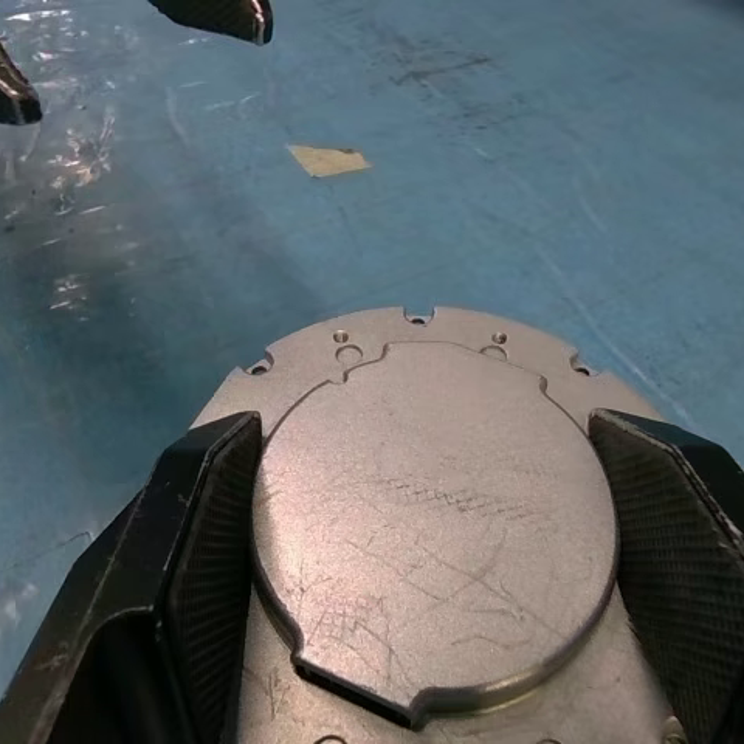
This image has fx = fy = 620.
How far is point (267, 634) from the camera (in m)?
0.082
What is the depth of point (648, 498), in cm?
8.3
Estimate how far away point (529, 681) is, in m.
0.074
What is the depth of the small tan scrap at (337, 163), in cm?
25.0
